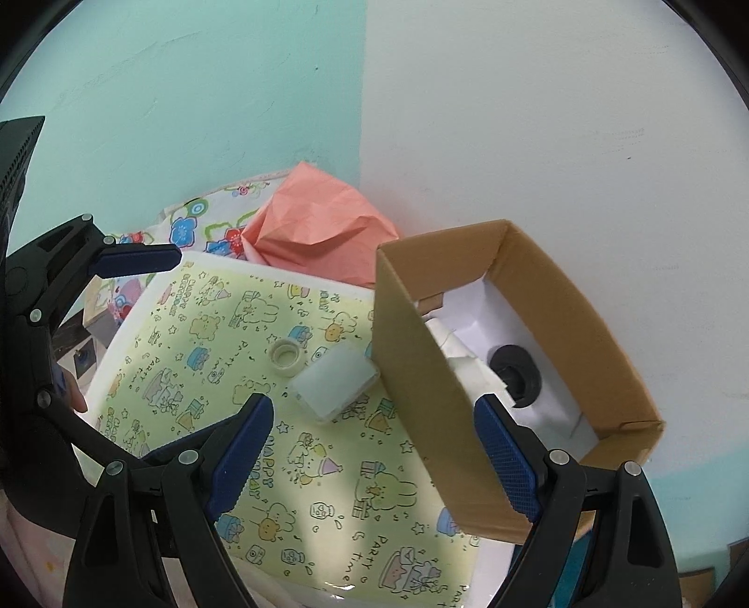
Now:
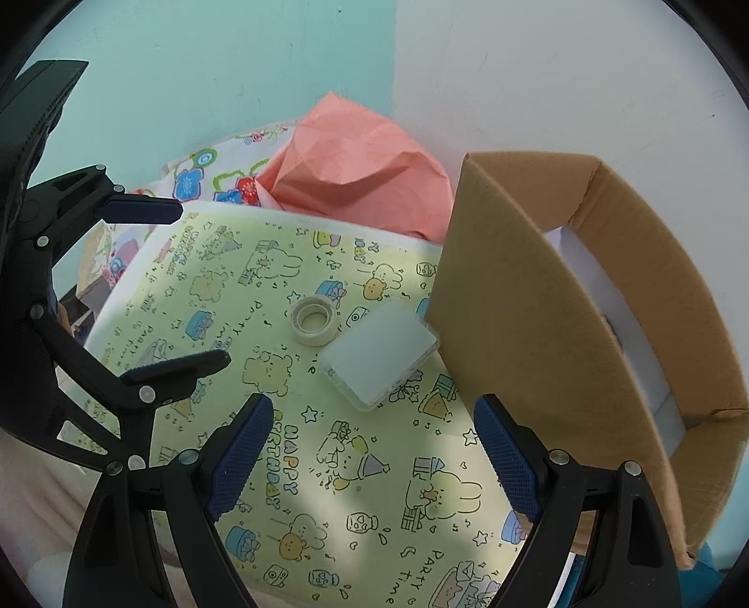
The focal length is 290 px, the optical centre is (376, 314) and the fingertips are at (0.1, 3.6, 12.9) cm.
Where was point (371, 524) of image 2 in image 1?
[329, 511]
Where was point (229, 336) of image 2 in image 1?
[222, 367]
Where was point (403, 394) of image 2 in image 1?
[353, 413]
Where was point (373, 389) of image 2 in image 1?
[329, 409]
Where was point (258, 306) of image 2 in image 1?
[244, 345]
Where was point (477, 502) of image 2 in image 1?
[413, 498]
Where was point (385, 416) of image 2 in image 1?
[339, 429]
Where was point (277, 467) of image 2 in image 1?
[258, 466]
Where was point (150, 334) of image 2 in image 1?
[157, 364]
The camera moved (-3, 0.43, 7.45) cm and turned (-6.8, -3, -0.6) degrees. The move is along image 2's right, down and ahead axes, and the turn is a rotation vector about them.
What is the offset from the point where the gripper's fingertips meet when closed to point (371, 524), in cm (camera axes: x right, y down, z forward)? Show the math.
In image 1: (329, 511)
Lens distortion: noticeable, but triangulation still works here
With the camera's turn undone = (329, 511) rotated by (6.8, 3, 0.6) degrees = (345, 463)
Parallax in y = 463 - 524 = -61 px
Pixels from centre = 463 - 314 = 149 px
Depth = (focal length * move down - pixels from centre * move ahead) / parallax = (290 * 0.43 - 149 * 7.45) / (-61) = (124.7 - 1110.05) / (-61) = -985.35 / (-61) = 16.2 cm
Right of the camera: about -0.3 cm
Down from the camera: about 14.5 cm
From the fingertips = (right, down, depth) - fingertips = (-0.3, 14.5, 16.2) - (0.1, 3.6, 12.9) = (-0.4, 10.9, 3.3) cm
Would closing now pinch that exact spot? no
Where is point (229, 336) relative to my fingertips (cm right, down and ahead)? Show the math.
In image 1: (222, 367)
Lens distortion: too large to triangulate
Depth by eye: about 23.7 cm
Right of the camera: about -13.2 cm
Down from the camera: about 1.9 cm
From the fingertips = (right, down, depth) - fingertips = (-13.2, 1.9, 23.7) - (0.1, 3.6, 12.9) = (-13.3, -1.7, 10.8) cm
Would closing now pinch that exact spot? no
